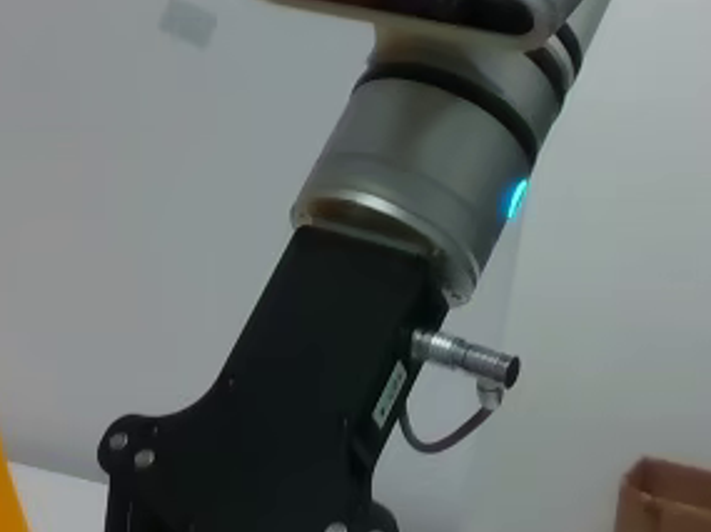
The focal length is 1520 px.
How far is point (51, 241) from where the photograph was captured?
2.859ft

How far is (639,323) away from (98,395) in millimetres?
1969

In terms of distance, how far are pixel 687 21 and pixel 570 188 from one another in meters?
0.343

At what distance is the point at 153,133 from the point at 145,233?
0.058 meters

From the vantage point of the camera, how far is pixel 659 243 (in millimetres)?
2721

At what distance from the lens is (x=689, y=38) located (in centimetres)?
266.9

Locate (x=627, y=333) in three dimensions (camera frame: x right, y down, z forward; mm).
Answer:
(473, 117, 2742)

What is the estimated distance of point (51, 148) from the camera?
0.866 m

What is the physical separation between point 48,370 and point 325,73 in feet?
0.778

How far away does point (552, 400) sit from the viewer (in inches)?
108.73

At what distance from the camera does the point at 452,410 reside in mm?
867

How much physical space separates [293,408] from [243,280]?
43.8cm

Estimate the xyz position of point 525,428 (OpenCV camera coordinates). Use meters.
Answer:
(0.299, 0.289, 2.770)

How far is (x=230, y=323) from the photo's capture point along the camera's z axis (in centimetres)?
86.8

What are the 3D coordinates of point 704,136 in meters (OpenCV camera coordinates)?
(0.595, -0.225, 2.693)

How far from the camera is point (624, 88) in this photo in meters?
2.684

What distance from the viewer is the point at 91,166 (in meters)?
0.865
